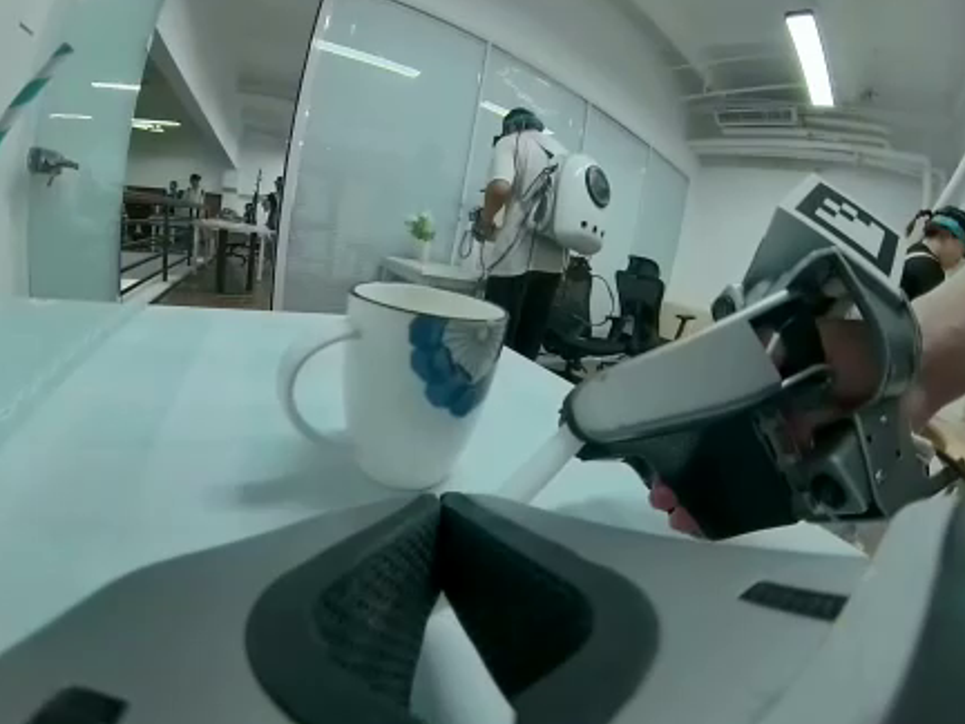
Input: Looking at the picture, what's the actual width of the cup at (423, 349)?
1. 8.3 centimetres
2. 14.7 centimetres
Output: 1. 8.3 centimetres
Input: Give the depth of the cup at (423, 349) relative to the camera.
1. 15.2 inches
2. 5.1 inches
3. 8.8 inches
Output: 2. 5.1 inches
